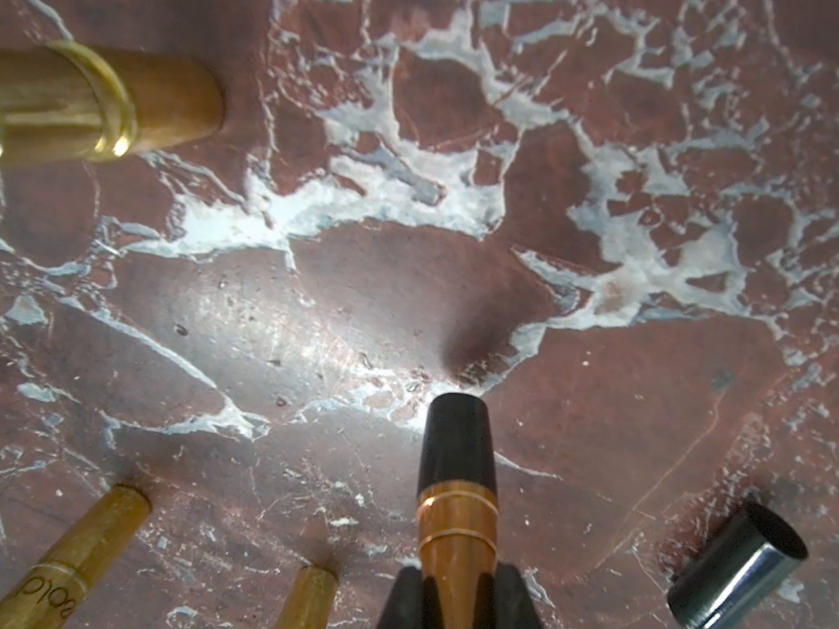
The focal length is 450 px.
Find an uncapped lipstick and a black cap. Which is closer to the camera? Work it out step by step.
Uncapped lipstick: pixel (454, 486), depth ≈ 10.5 cm
Black cap: pixel (736, 574), depth ≈ 15.0 cm
Compare the depths: 10.5 < 15.0
Closer: uncapped lipstick
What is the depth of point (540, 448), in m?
0.155
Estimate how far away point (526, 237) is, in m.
0.125
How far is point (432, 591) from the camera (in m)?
0.088
